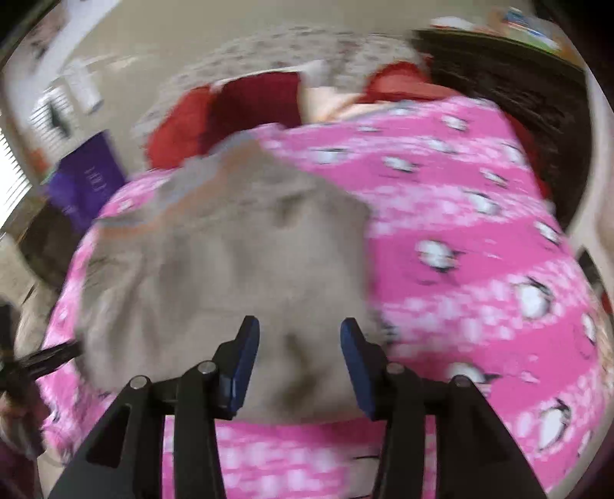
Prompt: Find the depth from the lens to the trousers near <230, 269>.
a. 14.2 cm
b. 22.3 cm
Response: b

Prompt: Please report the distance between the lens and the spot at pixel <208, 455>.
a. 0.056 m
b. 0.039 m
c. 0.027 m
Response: b

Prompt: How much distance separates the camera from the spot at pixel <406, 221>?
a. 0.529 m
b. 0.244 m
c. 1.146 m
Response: b

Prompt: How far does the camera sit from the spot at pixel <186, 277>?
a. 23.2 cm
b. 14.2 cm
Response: a

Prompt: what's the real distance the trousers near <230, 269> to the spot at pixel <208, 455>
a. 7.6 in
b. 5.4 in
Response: a

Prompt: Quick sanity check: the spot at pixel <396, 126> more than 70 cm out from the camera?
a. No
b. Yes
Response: a

